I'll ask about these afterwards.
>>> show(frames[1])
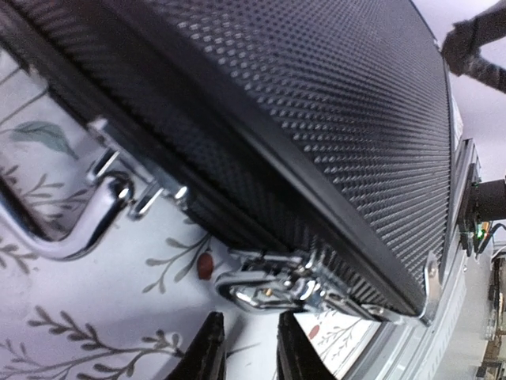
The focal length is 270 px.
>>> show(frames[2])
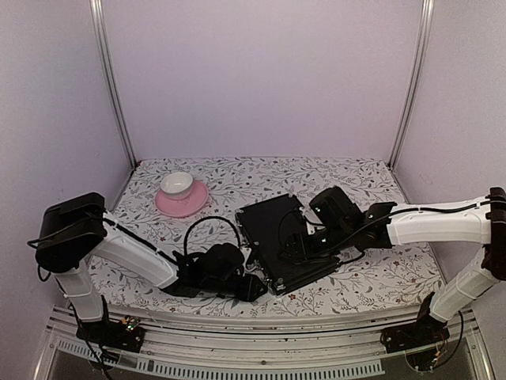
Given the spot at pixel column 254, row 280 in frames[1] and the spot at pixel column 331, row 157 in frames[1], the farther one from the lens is the spot at pixel column 254, row 280 in frames[1].
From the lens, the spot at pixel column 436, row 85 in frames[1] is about 4.5 inches away.
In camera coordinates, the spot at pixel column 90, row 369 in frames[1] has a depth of 2.6 inches.
